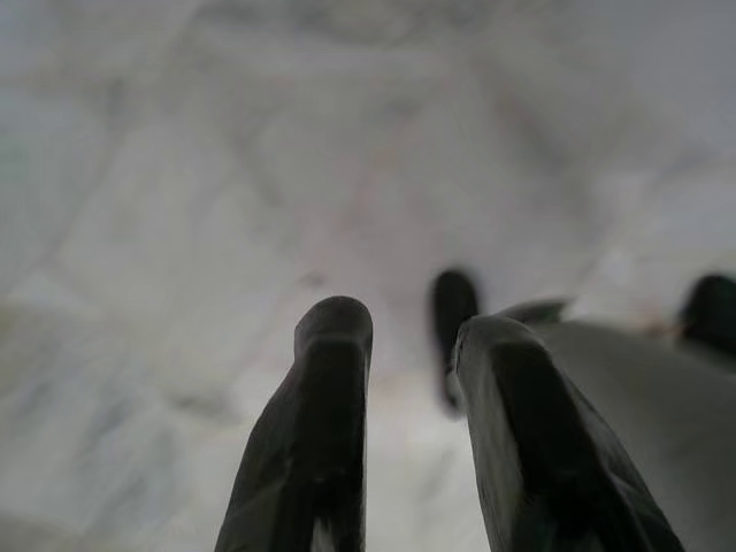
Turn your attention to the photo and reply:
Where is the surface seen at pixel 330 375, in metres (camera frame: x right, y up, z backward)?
(-0.006, -0.015, -0.069)

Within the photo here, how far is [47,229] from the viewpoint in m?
0.73

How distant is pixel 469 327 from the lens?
95mm

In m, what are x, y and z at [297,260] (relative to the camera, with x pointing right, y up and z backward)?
(-0.103, 0.019, -0.640)

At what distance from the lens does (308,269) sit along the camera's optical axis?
0.64 metres

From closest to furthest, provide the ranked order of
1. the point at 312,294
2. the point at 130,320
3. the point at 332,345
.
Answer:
1. the point at 332,345
2. the point at 312,294
3. the point at 130,320

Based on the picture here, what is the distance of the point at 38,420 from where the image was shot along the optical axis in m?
0.73

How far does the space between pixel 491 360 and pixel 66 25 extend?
3.041 feet

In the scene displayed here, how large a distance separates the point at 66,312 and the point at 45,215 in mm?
158

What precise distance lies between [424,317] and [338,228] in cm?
16.8

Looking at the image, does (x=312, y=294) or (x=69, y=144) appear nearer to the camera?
(x=312, y=294)

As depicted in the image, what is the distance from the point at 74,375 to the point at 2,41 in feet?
1.79

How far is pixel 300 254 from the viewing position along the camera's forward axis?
2.097 ft

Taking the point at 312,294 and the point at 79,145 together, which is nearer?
the point at 312,294

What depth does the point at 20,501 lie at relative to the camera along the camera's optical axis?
748 millimetres

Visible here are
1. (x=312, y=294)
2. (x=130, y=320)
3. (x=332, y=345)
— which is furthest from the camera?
(x=130, y=320)

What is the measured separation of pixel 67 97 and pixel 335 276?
52.9 centimetres

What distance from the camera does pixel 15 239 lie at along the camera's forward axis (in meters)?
0.73

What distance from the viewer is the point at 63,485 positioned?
0.74 meters

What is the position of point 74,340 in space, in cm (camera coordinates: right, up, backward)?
(-46.2, -10.3, -71.8)

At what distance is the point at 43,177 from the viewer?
73.7 cm

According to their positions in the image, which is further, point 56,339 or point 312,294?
point 56,339

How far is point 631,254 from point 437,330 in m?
0.27
